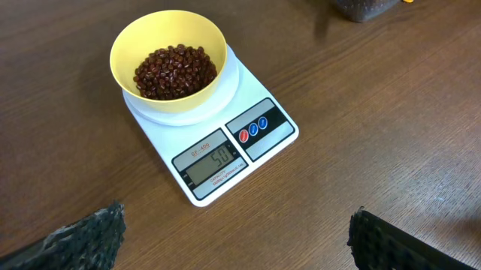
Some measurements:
In which direction and by how much should the end effector translate sideways to align with the beans? left by 7.4 cm
Work out how far left or right the display is from the claw. left by 3.1 cm
aligned with the scale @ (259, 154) within 4 cm? True or false? false
how far do the fingers have to go forward to get to the beans approximately 21.2 cm
Along the hand's own axes, what displacement gets it to the bowl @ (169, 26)? left by 8.3 cm; up by 6.2 cm; forward by 24.1 cm
The scale: still ahead of the fingertips after they advance 30 cm in the direction they face? True or false? false
